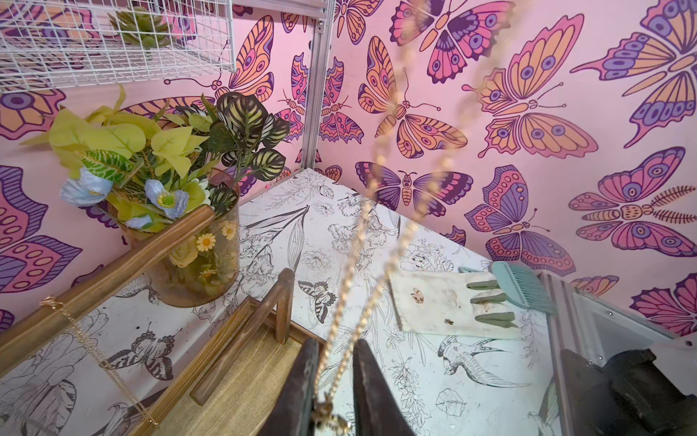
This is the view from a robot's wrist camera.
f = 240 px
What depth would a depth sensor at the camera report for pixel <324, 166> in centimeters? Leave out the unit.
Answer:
85.2
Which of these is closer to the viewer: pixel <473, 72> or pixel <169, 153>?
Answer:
pixel <169, 153>
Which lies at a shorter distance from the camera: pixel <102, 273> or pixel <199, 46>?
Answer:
pixel <102, 273>
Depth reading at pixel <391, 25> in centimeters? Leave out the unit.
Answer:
57.0
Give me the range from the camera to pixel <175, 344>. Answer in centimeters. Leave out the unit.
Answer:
36.2
